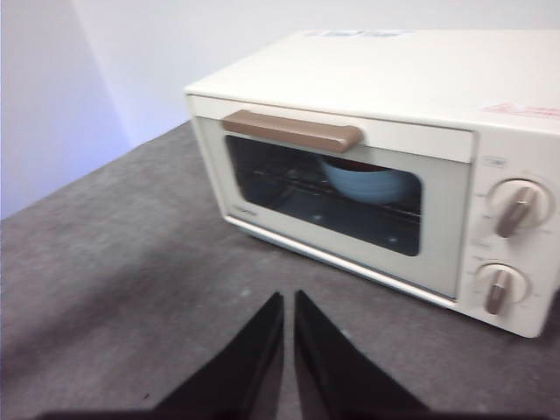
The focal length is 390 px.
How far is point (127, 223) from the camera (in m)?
0.60
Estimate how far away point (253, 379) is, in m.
0.07
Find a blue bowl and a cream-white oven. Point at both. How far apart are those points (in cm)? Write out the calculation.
Blue bowl: pixel (386, 185), depth ≈ 33.3 cm
Cream-white oven: pixel (354, 153), depth ≈ 32.0 cm
Offset across the image ≈ 3.9 cm
Depth offset = 33.3 - 32.0 = 1.3 cm
Straight-line distance = sqrt(offset across the image^2 + depth offset^2) = sqrt(3.9^2 + 1.3^2) = 4.1 cm
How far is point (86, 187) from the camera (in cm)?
72.8
